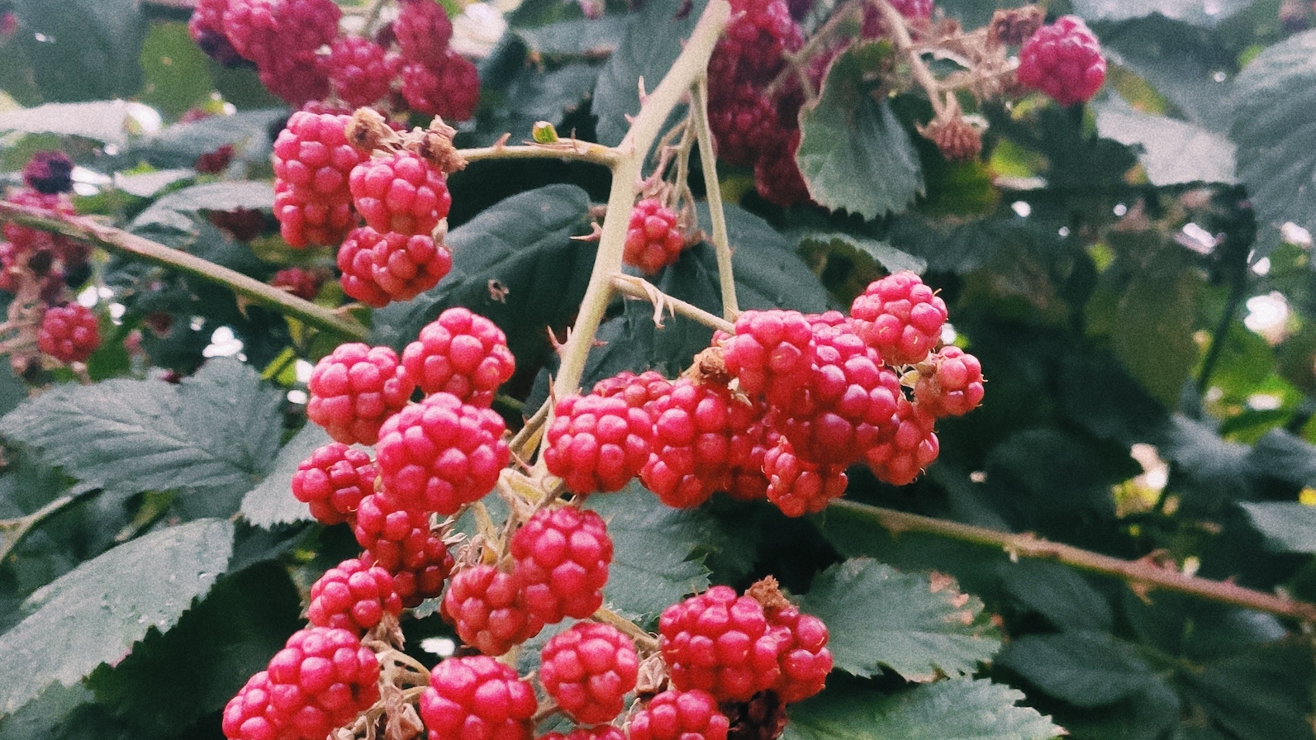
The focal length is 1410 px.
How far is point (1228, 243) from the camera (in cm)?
33.4
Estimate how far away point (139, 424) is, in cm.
24.1
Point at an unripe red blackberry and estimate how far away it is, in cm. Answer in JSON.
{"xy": [314, 177], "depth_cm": 20.7}
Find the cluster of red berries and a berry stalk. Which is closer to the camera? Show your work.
Cluster of red berries: at (779, 405), depth ~ 16.4 cm
Berry stalk: at (628, 189), depth ~ 20.1 cm
Comparison: 16.4 < 20.1
Closer: cluster of red berries
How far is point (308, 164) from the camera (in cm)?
20.6
